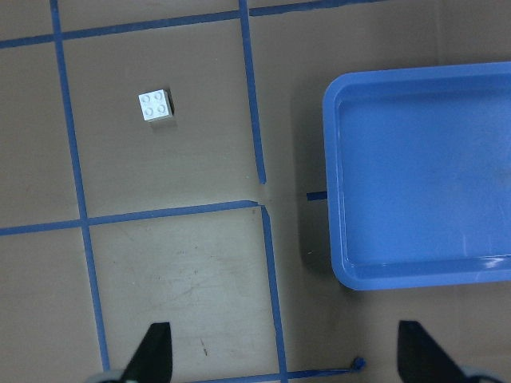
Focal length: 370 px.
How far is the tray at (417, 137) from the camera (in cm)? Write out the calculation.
True span ≈ 25.9 cm
Edges: (415, 69), (427, 285)
Span in the image = √((427 − 415)² + (285 − 69)²) = 216 px
Depth = focal length × true span ÷ span in the image = 370 × 25.9 ÷ 216 = 44.4 cm
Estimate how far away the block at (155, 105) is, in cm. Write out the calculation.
True span ≈ 3.6 cm
Edges: (141, 109), (168, 102)
Span in the image = √((168 − 141)² + (109 − 102)²) = 28 px
Depth = focal length × true span ÷ span in the image = 370 × 3.6 ÷ 28 = 47.6 cm
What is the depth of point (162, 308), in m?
0.489
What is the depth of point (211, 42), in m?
0.460
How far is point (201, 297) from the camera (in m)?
0.487
